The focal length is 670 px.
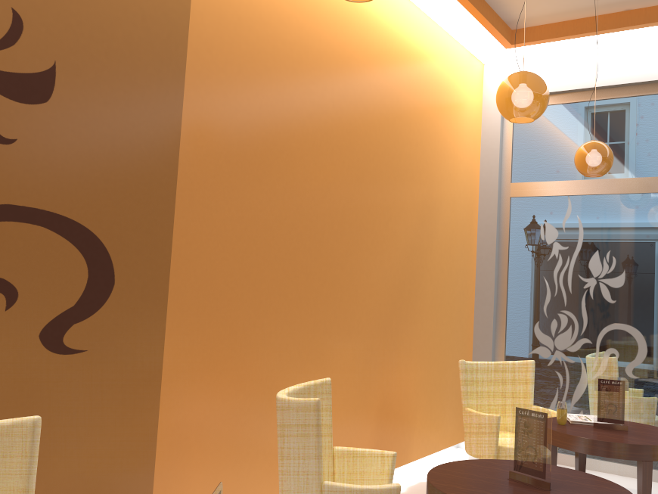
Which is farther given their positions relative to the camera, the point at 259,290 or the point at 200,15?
the point at 259,290

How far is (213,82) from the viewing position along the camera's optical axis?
3.59 metres

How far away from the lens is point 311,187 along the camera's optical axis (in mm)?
4341

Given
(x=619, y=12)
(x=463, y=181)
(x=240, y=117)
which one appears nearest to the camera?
(x=240, y=117)

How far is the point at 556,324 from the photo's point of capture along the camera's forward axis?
6.28 metres

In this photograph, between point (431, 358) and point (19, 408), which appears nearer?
point (19, 408)

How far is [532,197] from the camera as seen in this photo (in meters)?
6.51

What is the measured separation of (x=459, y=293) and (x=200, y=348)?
339 centimetres

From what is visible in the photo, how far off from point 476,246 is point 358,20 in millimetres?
2797

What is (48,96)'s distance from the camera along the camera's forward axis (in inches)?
110

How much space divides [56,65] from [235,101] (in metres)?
1.10

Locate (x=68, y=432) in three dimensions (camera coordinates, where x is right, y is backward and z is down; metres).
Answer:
(-1.11, -2.89, 0.79)

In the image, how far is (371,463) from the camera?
3.40m

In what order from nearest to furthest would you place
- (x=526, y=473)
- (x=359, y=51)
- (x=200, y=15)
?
(x=526, y=473) → (x=200, y=15) → (x=359, y=51)

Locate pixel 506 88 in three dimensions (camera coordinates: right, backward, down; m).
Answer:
(1.00, -3.73, -0.89)

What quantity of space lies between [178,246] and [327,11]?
2038 mm

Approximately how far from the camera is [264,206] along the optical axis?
3948 millimetres

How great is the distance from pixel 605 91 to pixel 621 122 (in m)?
0.35

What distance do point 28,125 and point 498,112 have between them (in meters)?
5.00

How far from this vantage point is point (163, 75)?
3.30 meters

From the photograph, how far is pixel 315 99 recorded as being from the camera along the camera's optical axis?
14.3ft

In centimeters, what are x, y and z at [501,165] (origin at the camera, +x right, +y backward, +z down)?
(174, -670, -82)

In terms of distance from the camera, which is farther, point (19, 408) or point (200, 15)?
point (200, 15)
